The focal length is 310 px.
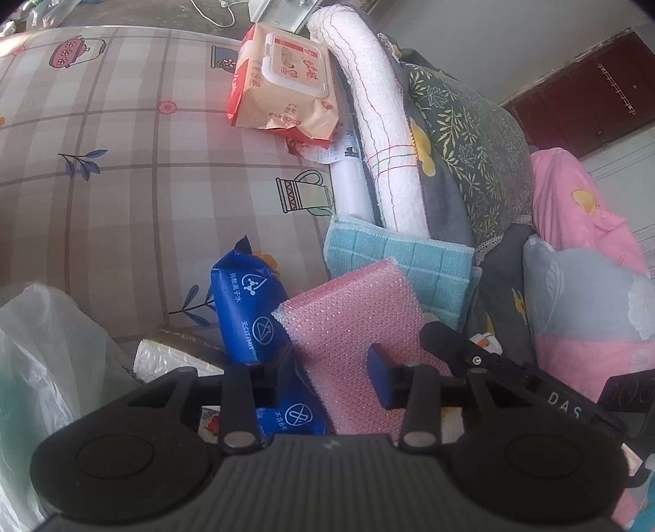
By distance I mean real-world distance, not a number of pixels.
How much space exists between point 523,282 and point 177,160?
567mm

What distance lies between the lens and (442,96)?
336 mm

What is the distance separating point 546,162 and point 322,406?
2.612 ft

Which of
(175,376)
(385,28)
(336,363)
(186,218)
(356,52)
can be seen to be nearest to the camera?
(175,376)

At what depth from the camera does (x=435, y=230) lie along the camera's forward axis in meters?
0.282

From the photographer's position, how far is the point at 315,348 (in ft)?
0.491

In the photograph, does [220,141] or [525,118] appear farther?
[525,118]

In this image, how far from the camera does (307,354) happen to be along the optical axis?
5.83 inches

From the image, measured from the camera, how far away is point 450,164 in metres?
0.335

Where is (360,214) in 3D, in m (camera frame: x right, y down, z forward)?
(0.030, -0.067, 0.309)

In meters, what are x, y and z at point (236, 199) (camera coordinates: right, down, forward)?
(-0.085, -0.072, 0.260)

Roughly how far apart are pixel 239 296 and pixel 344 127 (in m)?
0.255

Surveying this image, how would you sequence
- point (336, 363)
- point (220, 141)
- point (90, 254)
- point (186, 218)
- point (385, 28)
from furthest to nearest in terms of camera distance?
point (385, 28) > point (220, 141) > point (186, 218) > point (90, 254) > point (336, 363)

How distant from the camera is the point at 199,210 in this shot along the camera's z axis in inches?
9.39

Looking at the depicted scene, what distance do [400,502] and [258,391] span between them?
0.061m

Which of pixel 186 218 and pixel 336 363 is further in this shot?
pixel 186 218

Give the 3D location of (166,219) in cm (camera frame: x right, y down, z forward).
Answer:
(-13.5, -4.9, 22.1)

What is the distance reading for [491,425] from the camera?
2.34 inches

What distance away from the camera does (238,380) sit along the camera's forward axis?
0.282ft

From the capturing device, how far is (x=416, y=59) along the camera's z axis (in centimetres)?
42.0

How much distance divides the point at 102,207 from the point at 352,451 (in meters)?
0.251

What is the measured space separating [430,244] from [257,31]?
1.040ft
